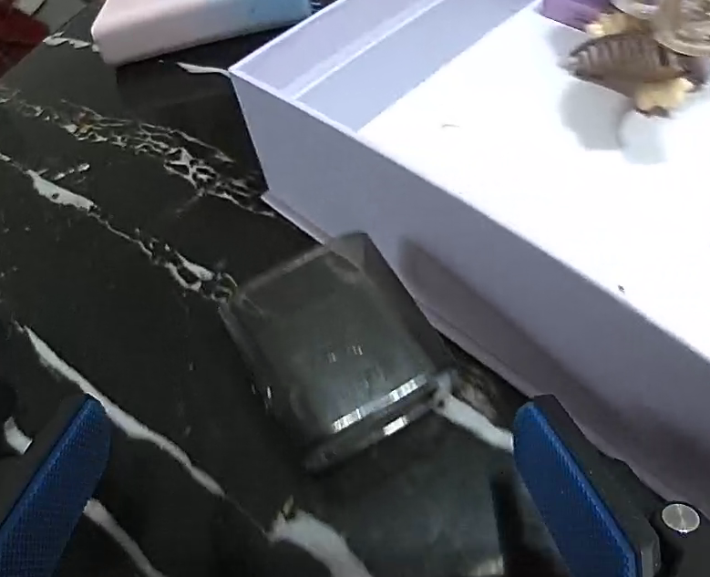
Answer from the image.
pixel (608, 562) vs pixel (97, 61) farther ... Pixel (97, 61).
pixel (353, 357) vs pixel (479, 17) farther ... Pixel (479, 17).
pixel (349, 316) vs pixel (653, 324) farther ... Pixel (349, 316).
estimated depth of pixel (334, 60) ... 18 cm.
